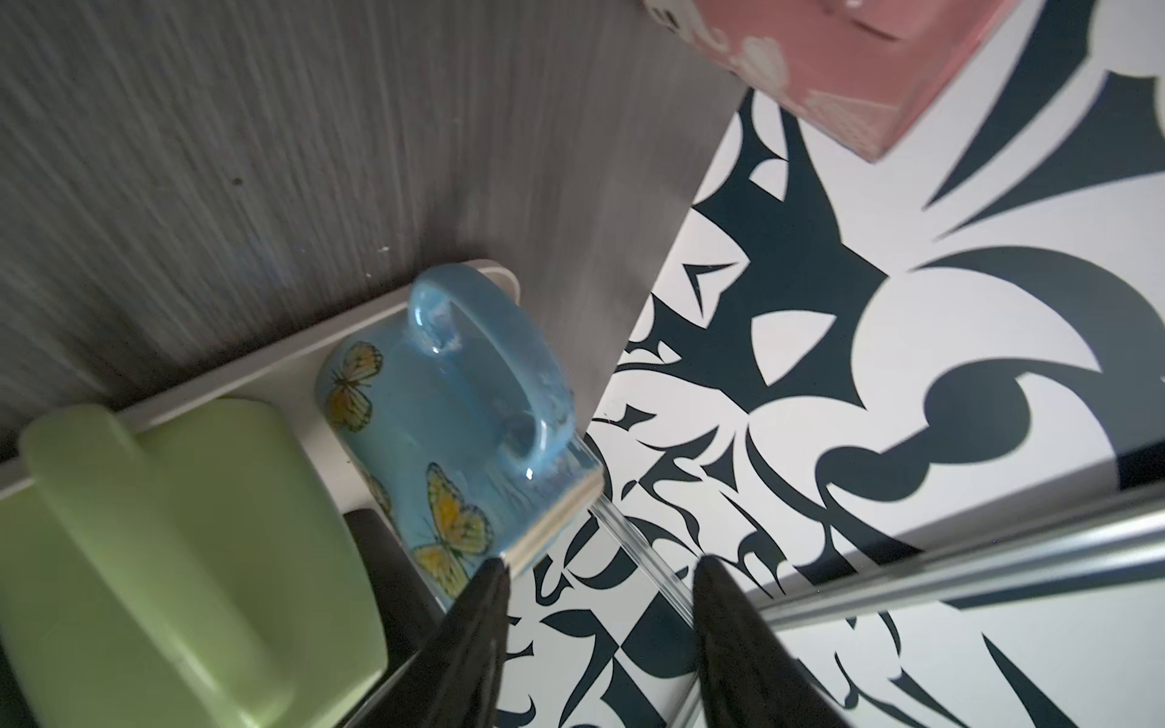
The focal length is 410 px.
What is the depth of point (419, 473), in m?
0.158
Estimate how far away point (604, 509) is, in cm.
90.0
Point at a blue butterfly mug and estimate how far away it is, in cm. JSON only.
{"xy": [443, 392], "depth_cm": 16.7}
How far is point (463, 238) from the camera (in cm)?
19.5
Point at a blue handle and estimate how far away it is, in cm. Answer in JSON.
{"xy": [455, 284], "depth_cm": 15.2}
